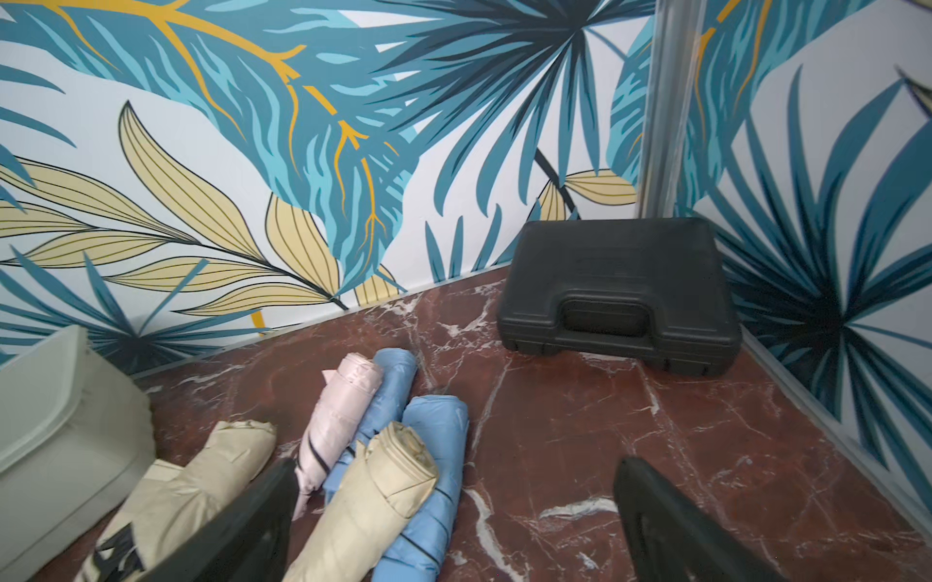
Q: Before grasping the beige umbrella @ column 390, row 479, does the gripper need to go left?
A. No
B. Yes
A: B. Yes
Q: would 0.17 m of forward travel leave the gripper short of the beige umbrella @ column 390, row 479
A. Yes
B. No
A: B. No
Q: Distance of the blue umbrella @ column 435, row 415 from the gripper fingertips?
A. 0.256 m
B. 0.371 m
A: A. 0.256 m
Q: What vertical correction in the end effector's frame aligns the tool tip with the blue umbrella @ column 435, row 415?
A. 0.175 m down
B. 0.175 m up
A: A. 0.175 m down
